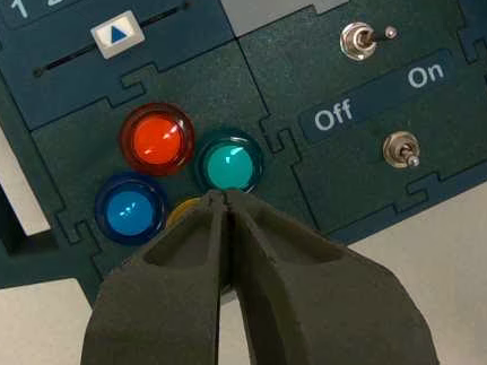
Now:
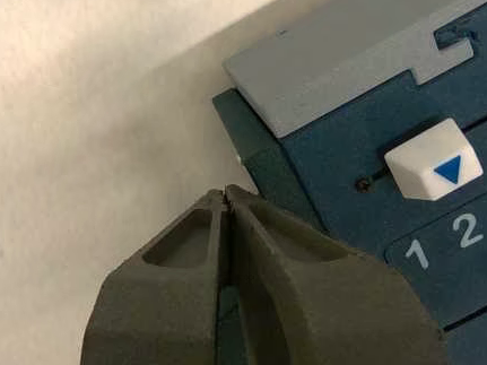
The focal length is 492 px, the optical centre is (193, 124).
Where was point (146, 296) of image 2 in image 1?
on the gripper
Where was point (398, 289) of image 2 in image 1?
on the gripper
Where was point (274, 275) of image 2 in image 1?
on the gripper
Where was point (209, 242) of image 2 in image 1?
on the gripper
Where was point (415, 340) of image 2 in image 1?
on the gripper
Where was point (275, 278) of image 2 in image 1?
on the gripper
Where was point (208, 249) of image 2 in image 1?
on the gripper
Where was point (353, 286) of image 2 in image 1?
on the gripper
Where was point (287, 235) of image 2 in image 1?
on the gripper
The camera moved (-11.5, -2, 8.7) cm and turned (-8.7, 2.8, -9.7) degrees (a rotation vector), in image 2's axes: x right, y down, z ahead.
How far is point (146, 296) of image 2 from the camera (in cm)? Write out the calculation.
Same point in image 1: it moves with the camera, so can't triangulate
Depth by eye ≈ 7.7 cm
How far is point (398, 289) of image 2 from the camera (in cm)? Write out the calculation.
Same point in image 1: it moves with the camera, so can't triangulate
Depth by eye ≈ 7.6 cm
